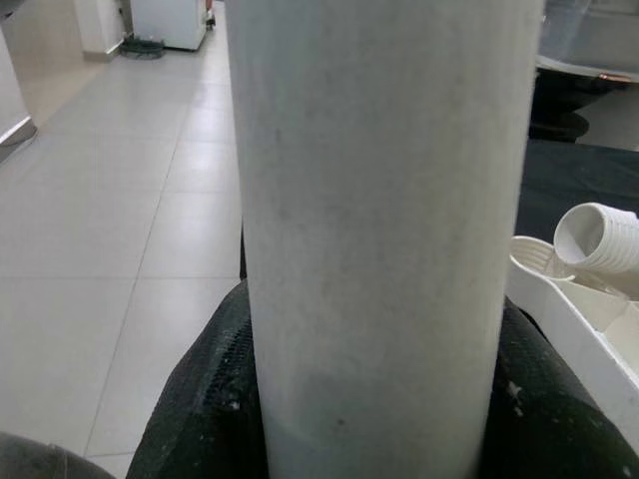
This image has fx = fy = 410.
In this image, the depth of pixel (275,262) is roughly 5.4 cm.
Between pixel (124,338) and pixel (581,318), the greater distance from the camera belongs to pixel (124,338).
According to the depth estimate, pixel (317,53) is 4.8 cm from the camera.
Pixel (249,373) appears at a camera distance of 6.1 cm.
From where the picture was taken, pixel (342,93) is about 4.9 cm away.
